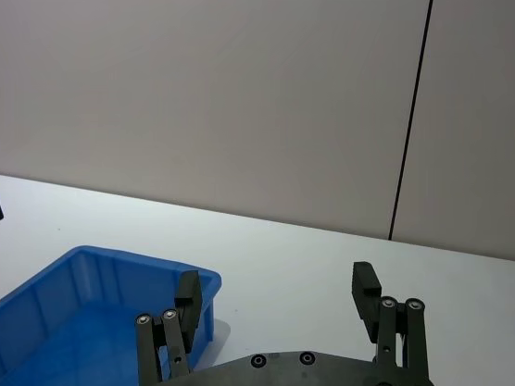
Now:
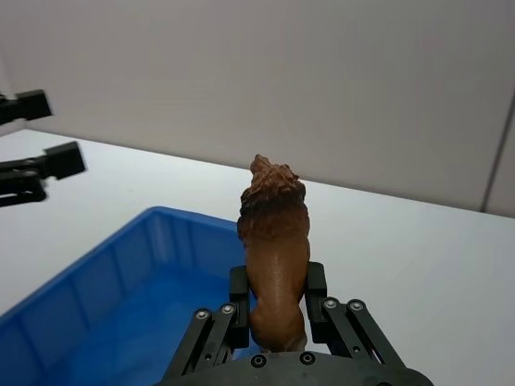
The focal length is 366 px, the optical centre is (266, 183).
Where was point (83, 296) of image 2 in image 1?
[0, 341]
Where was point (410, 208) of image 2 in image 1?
[327, 239]
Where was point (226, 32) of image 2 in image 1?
[156, 78]
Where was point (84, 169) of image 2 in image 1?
[2, 218]
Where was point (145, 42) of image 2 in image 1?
[77, 83]
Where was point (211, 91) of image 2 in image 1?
[143, 131]
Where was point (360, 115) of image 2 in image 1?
[281, 155]
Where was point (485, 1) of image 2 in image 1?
[376, 63]
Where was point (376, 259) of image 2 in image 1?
[294, 287]
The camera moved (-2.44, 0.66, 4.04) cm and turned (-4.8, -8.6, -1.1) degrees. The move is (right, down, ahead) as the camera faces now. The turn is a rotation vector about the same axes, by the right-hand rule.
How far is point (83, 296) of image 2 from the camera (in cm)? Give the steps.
Match in image 1: (0, 341)
Lens distortion: small
Without the rotation = (0, 341) rotated by (4.8, 8.6, 1.1) degrees = (80, 290)
Parallax in y = 290 − 296 = -6 px, too small to triangulate
Estimated depth ≈ 32.4 cm
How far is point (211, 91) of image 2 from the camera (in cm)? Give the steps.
Match in image 1: (143, 131)
Lens distortion: small
Without the rotation = (143, 131) rotated by (4.8, 8.6, 1.1) degrees = (202, 100)
Parallax in x = 202 − 211 = -9 px, too small to triangulate
Estimated depth ≈ 60.1 cm
